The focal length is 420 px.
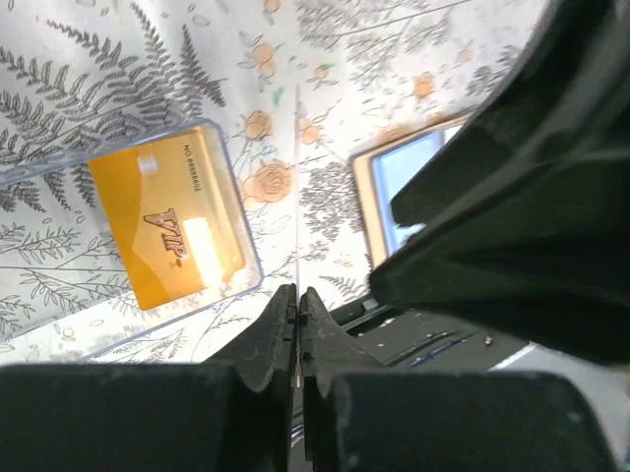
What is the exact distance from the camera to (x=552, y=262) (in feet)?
0.383

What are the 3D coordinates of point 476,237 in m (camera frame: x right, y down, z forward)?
(0.045, 0.000, 0.120)

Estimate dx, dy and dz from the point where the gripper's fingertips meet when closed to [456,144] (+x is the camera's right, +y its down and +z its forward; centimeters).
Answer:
(6.1, -5.6, 1.6)

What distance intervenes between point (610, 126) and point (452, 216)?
4.4 centimetres

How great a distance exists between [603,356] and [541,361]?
453 mm

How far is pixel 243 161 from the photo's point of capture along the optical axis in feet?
0.909

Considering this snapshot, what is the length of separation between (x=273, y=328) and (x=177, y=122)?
191 mm

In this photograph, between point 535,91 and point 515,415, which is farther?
point 535,91

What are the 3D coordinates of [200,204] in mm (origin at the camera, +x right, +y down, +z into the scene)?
(-62, -17, 226)

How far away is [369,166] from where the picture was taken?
31.8cm

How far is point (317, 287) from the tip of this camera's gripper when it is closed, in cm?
18.3

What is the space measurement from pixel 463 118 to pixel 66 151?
0.942ft

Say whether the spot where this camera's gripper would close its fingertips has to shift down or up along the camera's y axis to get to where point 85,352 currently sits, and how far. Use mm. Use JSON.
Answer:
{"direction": "down", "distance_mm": 53}

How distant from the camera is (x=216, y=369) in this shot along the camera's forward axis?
0.114ft

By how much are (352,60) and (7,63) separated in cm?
20.4

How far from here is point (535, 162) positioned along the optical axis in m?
0.104

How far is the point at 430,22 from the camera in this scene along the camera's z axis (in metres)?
0.317

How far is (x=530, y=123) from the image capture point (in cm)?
14.8

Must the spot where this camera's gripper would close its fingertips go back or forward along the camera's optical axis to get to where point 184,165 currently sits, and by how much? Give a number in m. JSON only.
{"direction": "forward", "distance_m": 0.068}

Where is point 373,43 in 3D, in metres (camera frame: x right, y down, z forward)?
(0.041, -0.136, 0.300)

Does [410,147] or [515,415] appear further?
[410,147]

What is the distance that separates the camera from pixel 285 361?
0.271ft

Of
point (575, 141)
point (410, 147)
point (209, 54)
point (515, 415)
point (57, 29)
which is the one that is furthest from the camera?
point (410, 147)

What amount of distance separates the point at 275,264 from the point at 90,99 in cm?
15.6

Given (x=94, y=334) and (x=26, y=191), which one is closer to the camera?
(x=26, y=191)

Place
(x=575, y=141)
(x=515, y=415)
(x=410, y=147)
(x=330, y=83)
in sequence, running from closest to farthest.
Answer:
(x=515, y=415) → (x=575, y=141) → (x=330, y=83) → (x=410, y=147)

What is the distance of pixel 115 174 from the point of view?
7.98 inches
